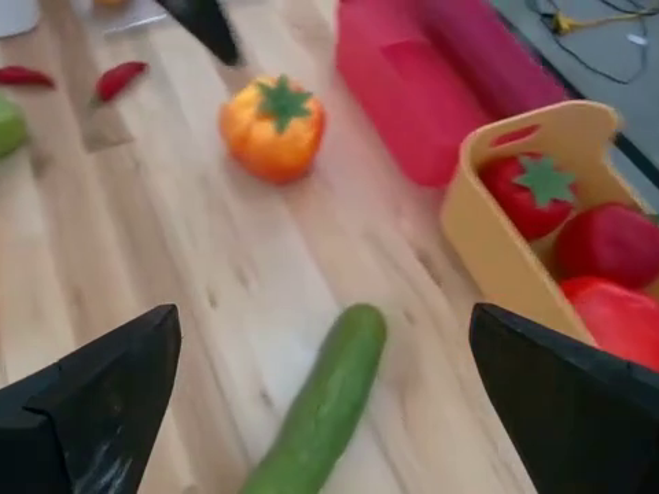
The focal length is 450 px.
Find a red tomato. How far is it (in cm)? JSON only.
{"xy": [530, 187], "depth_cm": 30.4}
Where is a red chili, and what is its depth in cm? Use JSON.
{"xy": [116, 80], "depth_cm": 38.6}
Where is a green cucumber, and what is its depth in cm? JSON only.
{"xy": [293, 472], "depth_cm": 23.3}
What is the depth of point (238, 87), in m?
0.407
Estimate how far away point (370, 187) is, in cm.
37.1
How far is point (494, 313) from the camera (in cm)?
9.7
